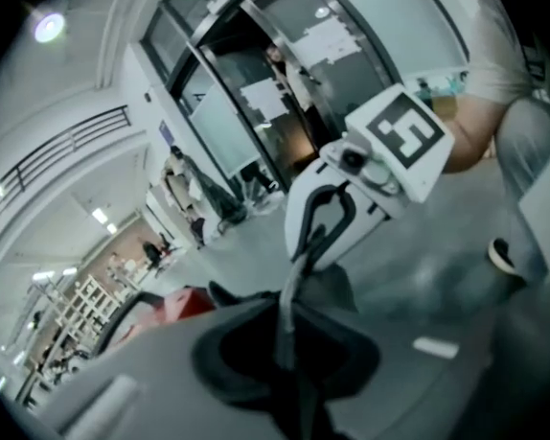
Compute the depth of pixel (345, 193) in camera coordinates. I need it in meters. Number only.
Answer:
0.14
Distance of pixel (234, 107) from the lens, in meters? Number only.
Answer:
1.41
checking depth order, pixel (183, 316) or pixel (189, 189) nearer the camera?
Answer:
pixel (183, 316)
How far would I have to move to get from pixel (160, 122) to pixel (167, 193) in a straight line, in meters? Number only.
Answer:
1.24
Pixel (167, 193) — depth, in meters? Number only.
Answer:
2.06
